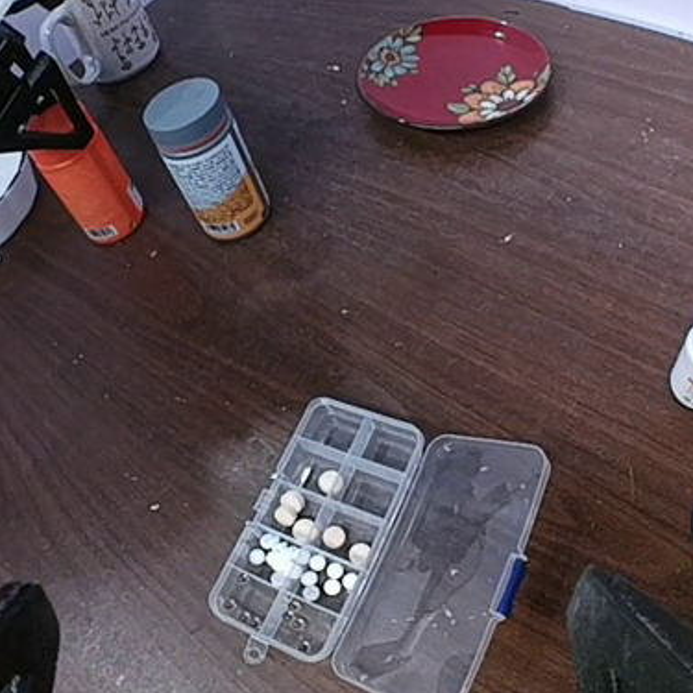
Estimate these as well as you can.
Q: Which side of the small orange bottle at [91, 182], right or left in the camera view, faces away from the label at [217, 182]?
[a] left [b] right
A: [a] left
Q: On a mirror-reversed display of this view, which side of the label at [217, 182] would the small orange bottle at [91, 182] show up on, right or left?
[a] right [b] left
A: [a] right
